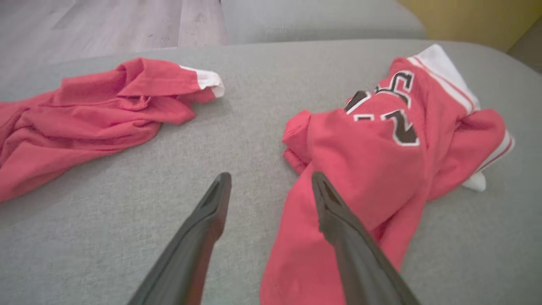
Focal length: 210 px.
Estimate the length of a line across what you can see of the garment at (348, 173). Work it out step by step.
True size: about 14.6 cm
Endpoints: (297, 114), (409, 243)
Size in pixels = sqrt((409 - 297)^2 + (243 - 114)^2) = 171 px
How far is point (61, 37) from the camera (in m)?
1.025
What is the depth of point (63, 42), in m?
0.997
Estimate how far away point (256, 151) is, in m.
0.208
